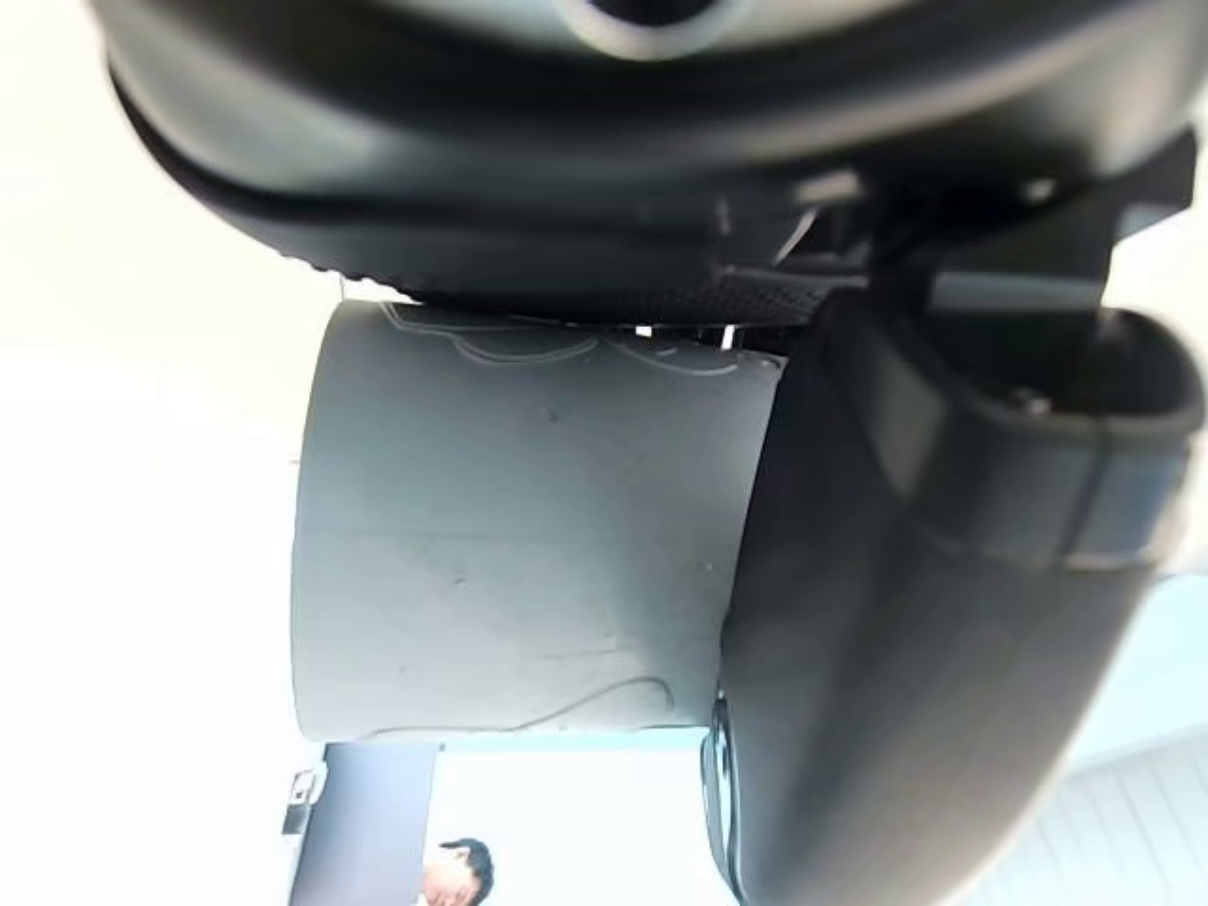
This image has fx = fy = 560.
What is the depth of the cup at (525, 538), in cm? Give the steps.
Actual size ≈ 5.2 cm
Edge pixels: (500, 729), (553, 329)
Size in the image = √((553 − 500)² + (729 − 329)²) = 403 px
Distance = focal length × actual size / size in the image = 560 × 5.2 / 403 = 7.2 cm
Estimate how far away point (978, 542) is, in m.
0.041
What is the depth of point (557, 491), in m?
0.068
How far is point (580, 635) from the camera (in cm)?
6.9
